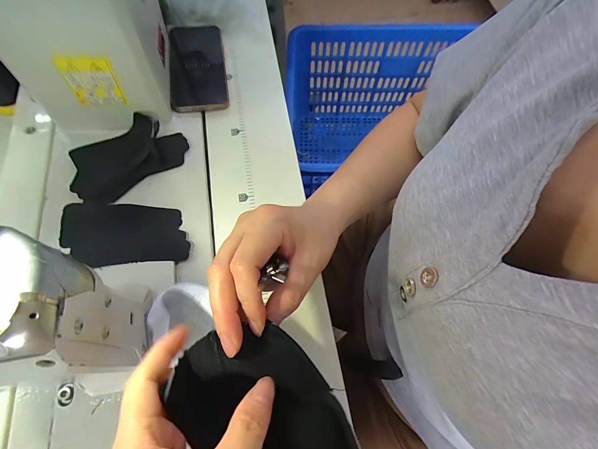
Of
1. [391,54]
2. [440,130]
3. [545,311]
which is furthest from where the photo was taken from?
[391,54]

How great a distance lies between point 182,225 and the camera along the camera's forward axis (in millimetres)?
346

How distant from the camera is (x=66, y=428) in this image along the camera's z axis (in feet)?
0.836

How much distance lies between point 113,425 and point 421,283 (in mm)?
287

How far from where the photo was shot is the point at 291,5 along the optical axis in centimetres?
170.9

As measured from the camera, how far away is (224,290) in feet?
0.620

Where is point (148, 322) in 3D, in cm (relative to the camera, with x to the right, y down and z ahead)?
(-13.7, 8.9, 27.4)

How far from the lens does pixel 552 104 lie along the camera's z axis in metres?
0.164

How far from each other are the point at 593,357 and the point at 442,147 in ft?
0.485

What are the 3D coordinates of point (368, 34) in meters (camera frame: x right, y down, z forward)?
(0.173, -0.475, 0.753)

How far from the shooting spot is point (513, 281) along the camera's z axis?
0.466 feet

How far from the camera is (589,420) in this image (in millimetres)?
128

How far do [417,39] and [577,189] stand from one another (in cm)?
78.5

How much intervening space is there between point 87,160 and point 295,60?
63.1 centimetres

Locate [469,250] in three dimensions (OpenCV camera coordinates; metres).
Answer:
(0.093, 0.014, 0.165)

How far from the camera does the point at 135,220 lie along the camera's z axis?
1.121 feet

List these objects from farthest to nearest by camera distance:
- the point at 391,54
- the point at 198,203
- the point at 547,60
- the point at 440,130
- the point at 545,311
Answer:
the point at 391,54 → the point at 198,203 → the point at 440,130 → the point at 547,60 → the point at 545,311

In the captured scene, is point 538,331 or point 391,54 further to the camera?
point 391,54

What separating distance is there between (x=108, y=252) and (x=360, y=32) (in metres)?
0.751

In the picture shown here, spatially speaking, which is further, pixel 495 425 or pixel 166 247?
pixel 166 247

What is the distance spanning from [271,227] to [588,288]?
161 mm

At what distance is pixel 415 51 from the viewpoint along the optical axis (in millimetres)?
801

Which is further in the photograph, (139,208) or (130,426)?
(139,208)
